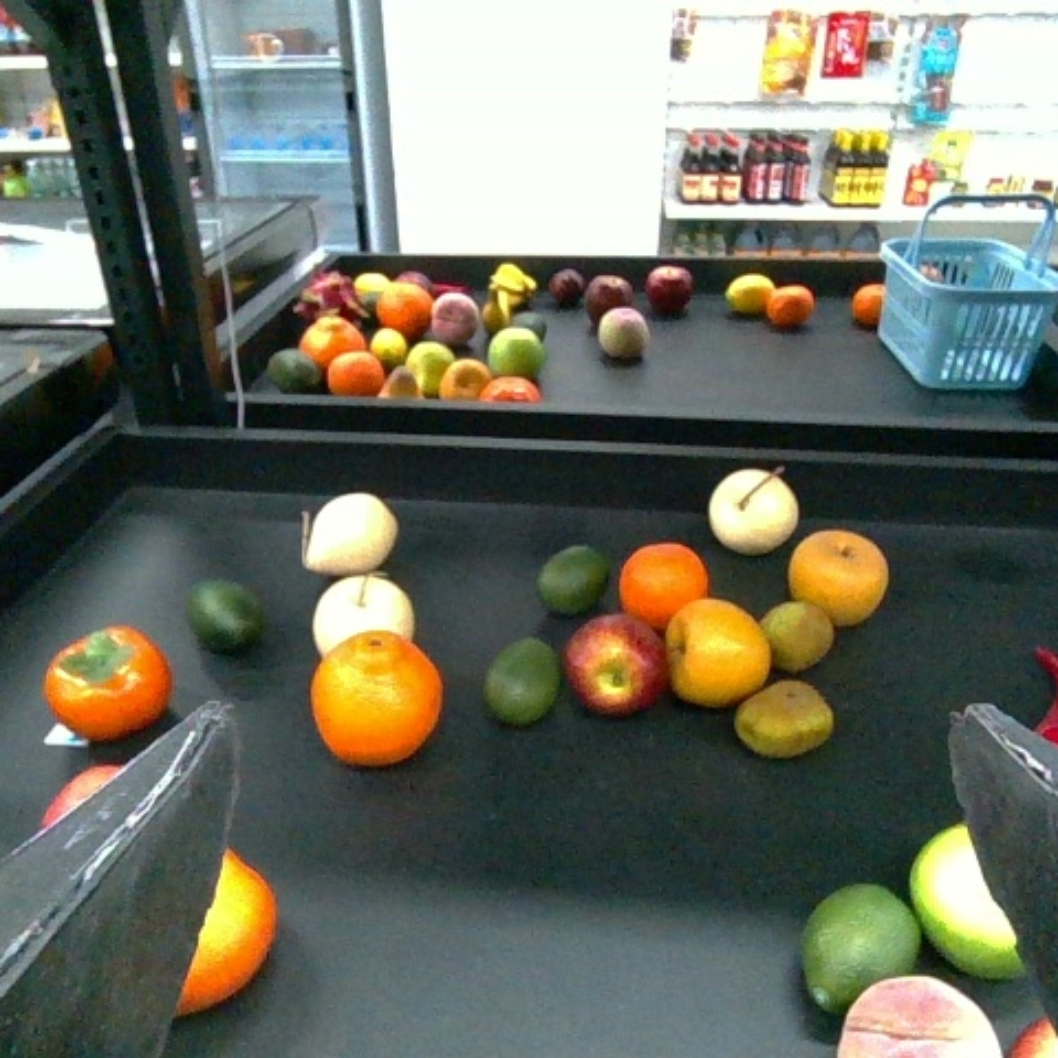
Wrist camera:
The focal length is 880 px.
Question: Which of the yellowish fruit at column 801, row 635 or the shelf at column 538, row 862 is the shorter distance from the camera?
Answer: The shelf is in front.

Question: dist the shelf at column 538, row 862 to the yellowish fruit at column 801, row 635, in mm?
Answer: Roughly 307 mm in a straight line.

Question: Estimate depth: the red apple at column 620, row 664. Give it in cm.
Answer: Roughly 70 cm from the viewpoint.

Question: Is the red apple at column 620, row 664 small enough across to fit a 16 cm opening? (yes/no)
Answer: Yes

